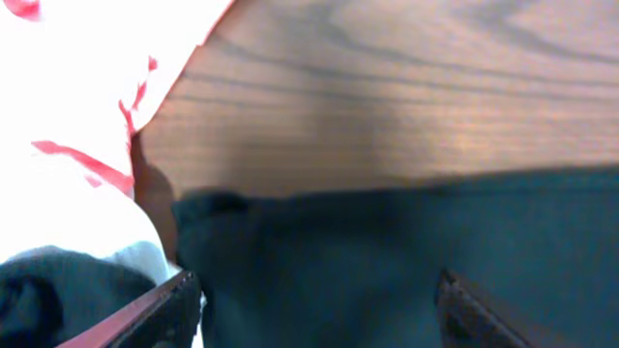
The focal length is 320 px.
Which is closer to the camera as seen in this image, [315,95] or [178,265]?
[178,265]

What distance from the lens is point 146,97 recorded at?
0.18m

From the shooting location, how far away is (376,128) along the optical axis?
0.595ft

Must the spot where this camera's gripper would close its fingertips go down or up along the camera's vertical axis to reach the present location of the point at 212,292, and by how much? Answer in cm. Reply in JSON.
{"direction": "down", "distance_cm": 2.4}

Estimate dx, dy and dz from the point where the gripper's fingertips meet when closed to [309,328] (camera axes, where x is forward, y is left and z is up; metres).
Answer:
(0.062, 0.001, -0.044)

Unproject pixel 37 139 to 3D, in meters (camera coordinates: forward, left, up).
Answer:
(0.150, 0.132, 0.017)

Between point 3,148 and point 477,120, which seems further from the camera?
point 477,120

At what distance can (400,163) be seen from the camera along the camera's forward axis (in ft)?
0.58

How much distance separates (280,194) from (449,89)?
0.12 metres

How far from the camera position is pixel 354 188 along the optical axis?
0.570 feet

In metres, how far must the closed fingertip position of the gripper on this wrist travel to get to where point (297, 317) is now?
0.07

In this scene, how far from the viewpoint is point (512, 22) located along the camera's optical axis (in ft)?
0.65

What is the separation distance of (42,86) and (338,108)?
0.16 meters

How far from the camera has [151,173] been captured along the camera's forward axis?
17.4cm

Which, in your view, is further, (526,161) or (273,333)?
(526,161)

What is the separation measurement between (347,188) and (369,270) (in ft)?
0.15

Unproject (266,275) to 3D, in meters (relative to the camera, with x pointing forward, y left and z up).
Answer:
(0.161, 0.023, -0.052)

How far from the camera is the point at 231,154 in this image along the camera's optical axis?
0.580 feet

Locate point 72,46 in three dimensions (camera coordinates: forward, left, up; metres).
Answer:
(0.169, 0.131, 0.070)

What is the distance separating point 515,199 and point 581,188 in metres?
0.04

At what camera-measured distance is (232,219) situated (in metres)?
0.17

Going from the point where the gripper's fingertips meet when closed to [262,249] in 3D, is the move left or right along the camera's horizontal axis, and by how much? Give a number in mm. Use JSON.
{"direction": "left", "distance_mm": 25}

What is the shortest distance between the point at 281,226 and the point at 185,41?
0.12m

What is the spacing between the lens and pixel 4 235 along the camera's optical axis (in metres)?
0.14

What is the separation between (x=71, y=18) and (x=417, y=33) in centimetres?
20.2
